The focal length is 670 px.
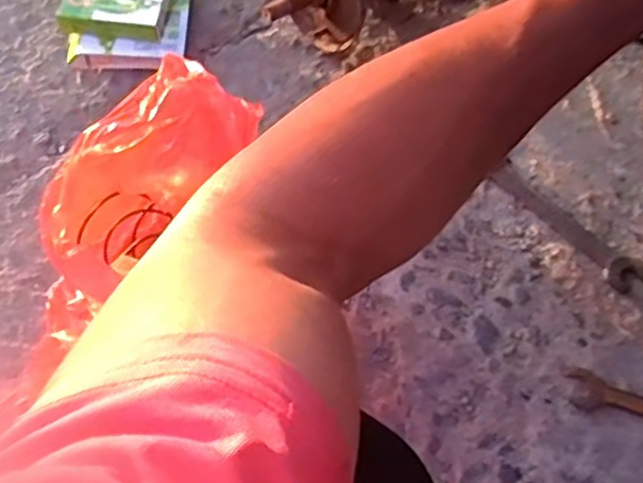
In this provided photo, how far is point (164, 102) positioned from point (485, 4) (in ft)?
1.819

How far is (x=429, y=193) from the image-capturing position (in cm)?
29.9

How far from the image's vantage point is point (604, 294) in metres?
0.740

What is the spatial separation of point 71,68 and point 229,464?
0.732 m

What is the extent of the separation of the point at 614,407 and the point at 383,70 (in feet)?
1.707

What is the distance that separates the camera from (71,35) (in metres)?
0.775

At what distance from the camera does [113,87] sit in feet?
2.532

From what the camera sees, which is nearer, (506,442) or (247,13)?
(506,442)

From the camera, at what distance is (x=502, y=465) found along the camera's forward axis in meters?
0.663

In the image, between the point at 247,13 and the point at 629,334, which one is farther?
the point at 247,13

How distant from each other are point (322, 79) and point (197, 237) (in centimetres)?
60.2

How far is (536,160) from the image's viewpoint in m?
0.793

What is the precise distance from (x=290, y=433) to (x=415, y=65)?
180mm

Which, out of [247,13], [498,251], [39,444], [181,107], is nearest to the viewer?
[39,444]

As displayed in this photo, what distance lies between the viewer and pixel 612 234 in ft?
2.539

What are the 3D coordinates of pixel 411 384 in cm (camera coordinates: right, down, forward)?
(8.3, 13.7, 67.8)

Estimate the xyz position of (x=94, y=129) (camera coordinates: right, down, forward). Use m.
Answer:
(-0.173, -0.085, 0.488)

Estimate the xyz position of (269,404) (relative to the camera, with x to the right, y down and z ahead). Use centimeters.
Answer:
(-1.4, 4.2, 17.5)

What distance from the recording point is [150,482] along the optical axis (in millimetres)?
150

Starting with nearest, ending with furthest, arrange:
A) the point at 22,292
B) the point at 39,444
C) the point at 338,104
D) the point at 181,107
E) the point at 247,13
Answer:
the point at 39,444 < the point at 338,104 < the point at 181,107 < the point at 22,292 < the point at 247,13

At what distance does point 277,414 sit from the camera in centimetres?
17.5

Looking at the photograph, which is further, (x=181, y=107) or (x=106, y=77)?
(x=106, y=77)

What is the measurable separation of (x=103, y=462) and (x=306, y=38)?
0.743 m
